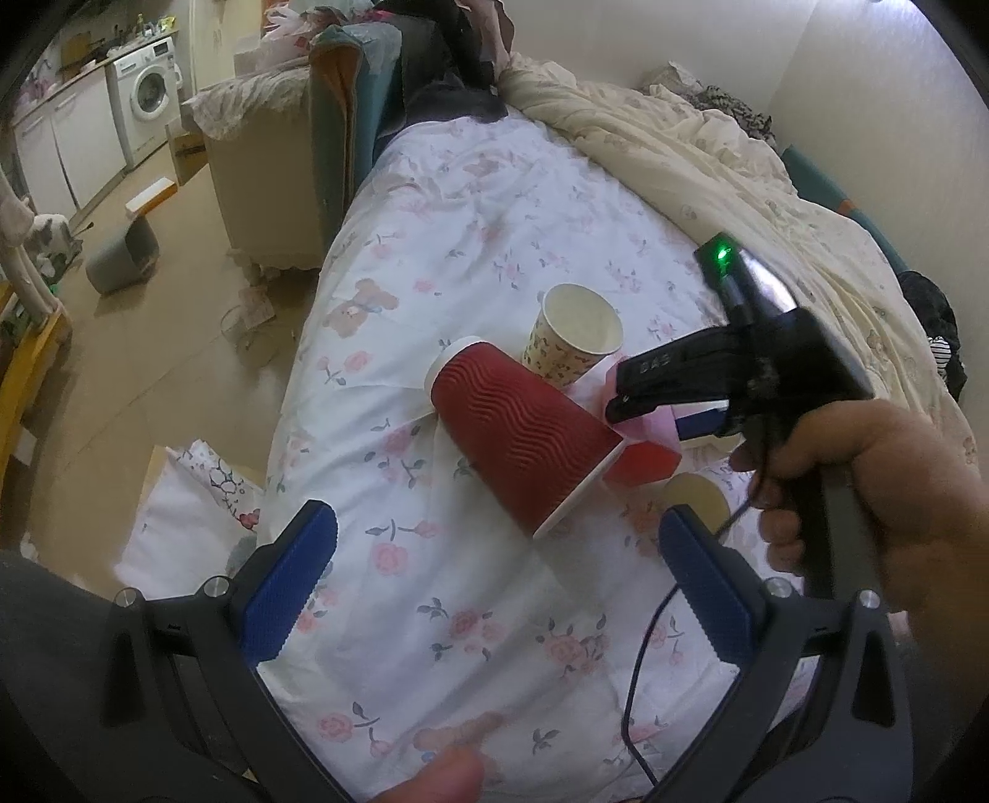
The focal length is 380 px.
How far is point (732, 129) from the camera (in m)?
0.834
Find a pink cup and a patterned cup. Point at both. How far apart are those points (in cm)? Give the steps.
Pink cup: pixel (642, 457), depth ≈ 26.1 cm
Patterned cup: pixel (573, 340), depth ≈ 26.8 cm
Difference across the image ≈ 9.9 cm
Depth difference = 26.8 − 26.1 = 0.7 cm
Distance = √(difference across the image² + depth difference²) = √(9.9² + 0.7²) = 9.9 cm
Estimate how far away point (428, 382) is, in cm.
26.3
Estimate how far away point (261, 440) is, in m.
0.702
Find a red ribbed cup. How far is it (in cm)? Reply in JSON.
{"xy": [525, 445], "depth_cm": 21.6}
